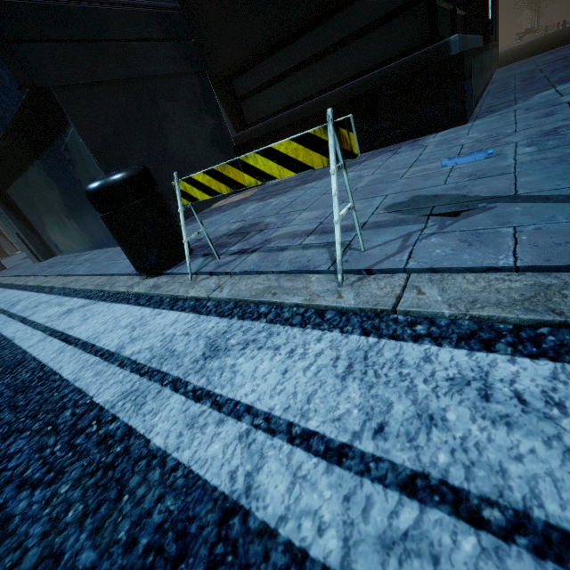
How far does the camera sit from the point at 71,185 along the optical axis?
4.79m

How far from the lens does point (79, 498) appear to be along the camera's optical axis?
3.12 feet

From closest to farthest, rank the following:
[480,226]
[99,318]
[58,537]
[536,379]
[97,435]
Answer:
[536,379] < [58,537] < [97,435] < [480,226] < [99,318]

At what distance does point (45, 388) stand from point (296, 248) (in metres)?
1.77

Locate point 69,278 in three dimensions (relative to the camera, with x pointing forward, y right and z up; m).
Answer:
(4.34, -3.29, 0.10)

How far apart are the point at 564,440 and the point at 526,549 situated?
256mm

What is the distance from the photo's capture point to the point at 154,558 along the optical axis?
0.72 meters

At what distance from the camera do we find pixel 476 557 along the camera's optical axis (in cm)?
54

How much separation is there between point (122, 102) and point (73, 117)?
0.77m

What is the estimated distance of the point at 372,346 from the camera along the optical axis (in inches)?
43.9

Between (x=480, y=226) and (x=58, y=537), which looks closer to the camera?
(x=58, y=537)

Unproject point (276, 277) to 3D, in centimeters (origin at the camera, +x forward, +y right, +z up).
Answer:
(183, -5, 5)

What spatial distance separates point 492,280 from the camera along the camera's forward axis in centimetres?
113

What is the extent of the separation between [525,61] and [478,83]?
6.47 m

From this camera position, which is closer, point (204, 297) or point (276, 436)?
point (276, 436)

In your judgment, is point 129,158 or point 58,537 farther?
point 129,158

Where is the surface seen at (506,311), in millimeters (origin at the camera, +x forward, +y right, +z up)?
(973, 755, -90)

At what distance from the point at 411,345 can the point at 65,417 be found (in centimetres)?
161

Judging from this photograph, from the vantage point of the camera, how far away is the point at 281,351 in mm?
1242

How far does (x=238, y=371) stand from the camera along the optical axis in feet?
3.99

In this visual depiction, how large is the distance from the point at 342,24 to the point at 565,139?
3.81m

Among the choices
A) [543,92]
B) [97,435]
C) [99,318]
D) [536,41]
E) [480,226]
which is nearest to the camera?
[97,435]

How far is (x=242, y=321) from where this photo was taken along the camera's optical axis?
1611 millimetres
